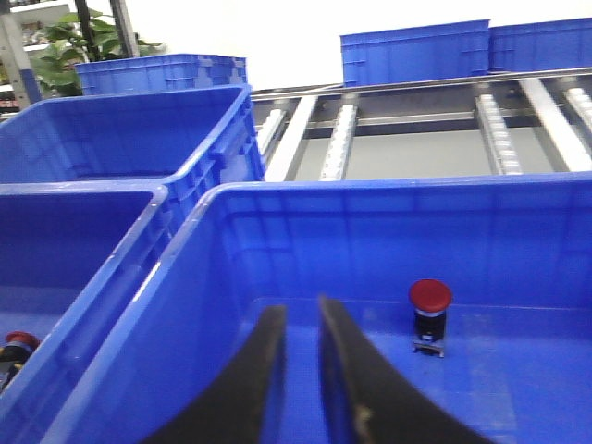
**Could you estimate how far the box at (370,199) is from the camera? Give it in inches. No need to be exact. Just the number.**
18

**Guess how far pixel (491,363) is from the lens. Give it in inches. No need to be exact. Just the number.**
17

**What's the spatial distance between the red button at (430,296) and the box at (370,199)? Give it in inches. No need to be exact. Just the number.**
4

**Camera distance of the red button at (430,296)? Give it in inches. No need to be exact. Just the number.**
17

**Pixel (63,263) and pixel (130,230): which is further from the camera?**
pixel (63,263)

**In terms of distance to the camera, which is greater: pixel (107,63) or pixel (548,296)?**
pixel (107,63)

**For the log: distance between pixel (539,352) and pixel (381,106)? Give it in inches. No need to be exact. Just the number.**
29

